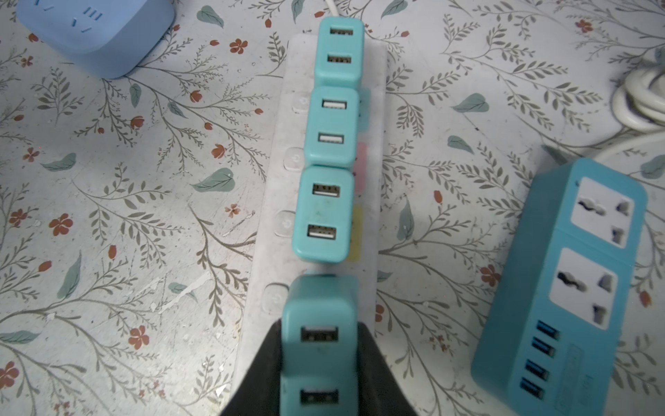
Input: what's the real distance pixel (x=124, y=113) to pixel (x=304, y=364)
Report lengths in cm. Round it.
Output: 24 cm
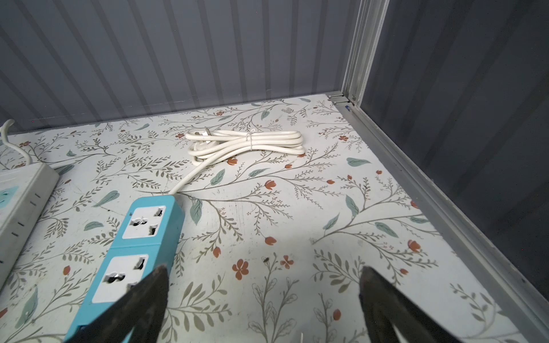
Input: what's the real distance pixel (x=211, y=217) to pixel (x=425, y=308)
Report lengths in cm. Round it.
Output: 22 cm
